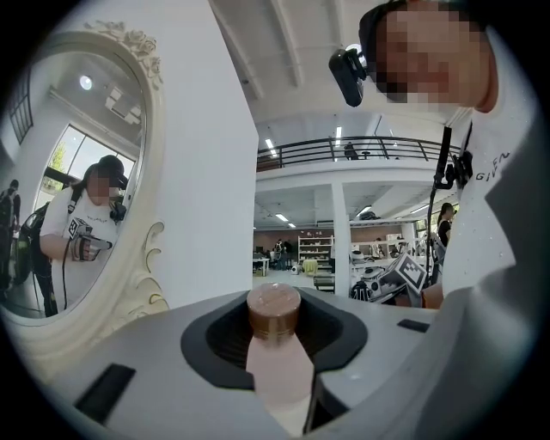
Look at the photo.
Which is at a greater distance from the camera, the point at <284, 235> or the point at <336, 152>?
The point at <284, 235>.
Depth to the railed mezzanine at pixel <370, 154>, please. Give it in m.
About 2.49 m.
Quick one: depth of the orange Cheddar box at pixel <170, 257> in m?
I don't see the orange Cheddar box anywhere in the frame.
